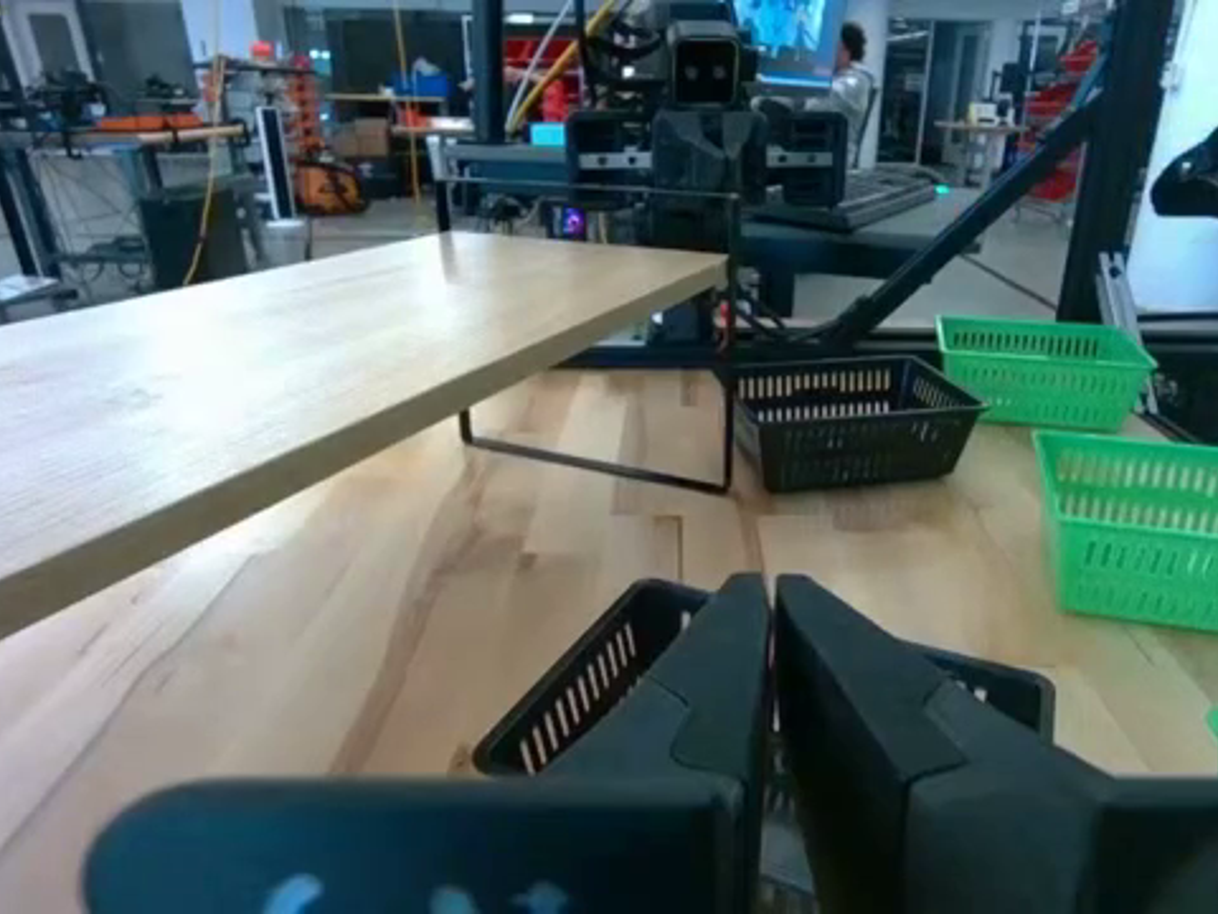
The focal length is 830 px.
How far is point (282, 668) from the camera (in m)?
0.317
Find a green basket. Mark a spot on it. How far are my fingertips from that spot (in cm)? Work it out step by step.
Where the fingertips would meet: pixel (773, 609), depth ≈ 11.0 cm
Green basket: pixel (1054, 371), depth ≈ 60.0 cm
Ahead = object depth - fingertip depth = 60.0 - 11.0 = 49.0 cm
Right of the fingertips ≈ 25.2 cm
Down from the fingertips ≈ -8.8 cm
Total distance = sqrt(ahead^2 + right^2 + down^2) = sqrt(49.0^2 + 25.2^2 + (-8.8)^2) = 55.8 cm
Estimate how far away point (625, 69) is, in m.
0.525
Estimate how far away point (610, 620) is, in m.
0.293
